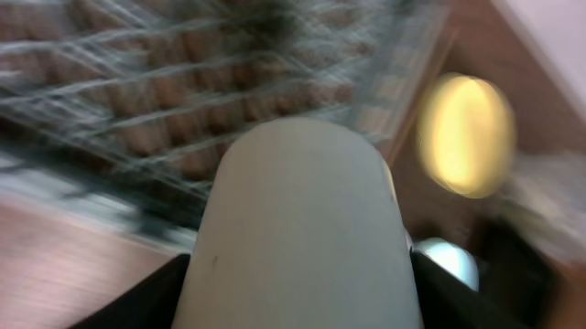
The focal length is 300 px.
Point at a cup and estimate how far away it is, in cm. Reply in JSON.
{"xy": [302, 219], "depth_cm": 7.2}
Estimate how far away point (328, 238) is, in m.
0.070
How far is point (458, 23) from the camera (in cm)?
46.5
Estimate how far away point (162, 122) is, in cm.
28.5
